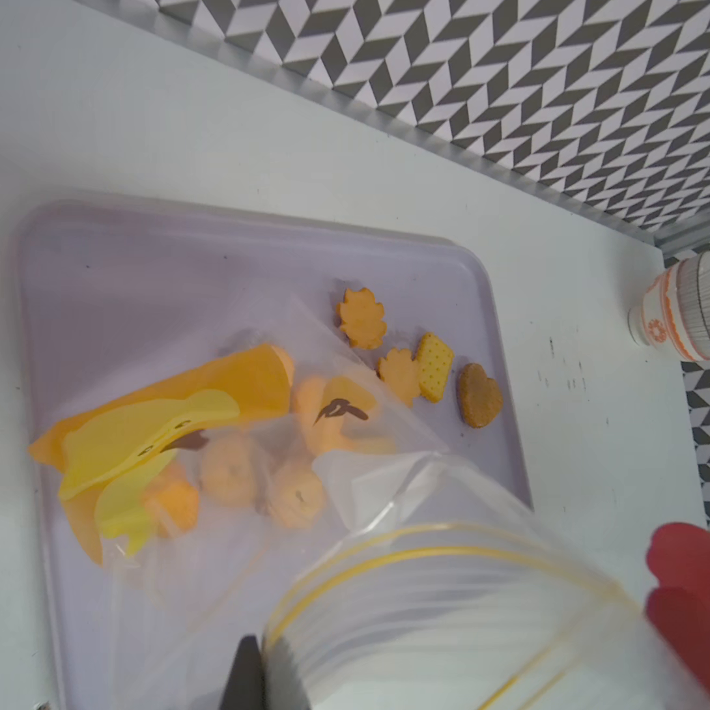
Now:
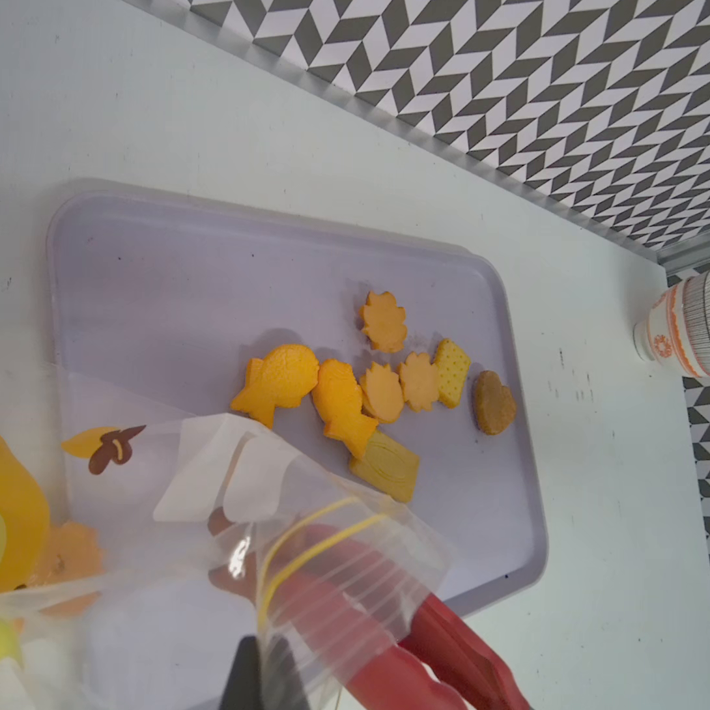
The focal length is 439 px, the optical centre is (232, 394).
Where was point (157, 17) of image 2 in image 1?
[124, 21]
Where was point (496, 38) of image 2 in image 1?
[471, 25]
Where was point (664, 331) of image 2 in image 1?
[659, 315]
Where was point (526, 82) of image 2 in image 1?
[506, 68]
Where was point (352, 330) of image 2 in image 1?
[329, 328]
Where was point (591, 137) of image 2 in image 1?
[577, 120]
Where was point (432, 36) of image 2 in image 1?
[406, 25]
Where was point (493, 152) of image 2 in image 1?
[477, 140]
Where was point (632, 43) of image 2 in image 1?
[613, 24]
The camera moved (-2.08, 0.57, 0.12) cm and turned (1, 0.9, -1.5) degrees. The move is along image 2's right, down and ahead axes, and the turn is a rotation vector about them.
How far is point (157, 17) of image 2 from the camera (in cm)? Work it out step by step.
In image 1: (124, 21)
Lens distortion: small, but non-square pixels can throw off triangulation
Estimated depth ≈ 29.3 cm
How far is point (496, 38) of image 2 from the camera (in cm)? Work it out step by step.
In image 1: (471, 25)
Lens distortion: small, but non-square pixels can throw off triangulation
Estimated depth ≈ 33.3 cm
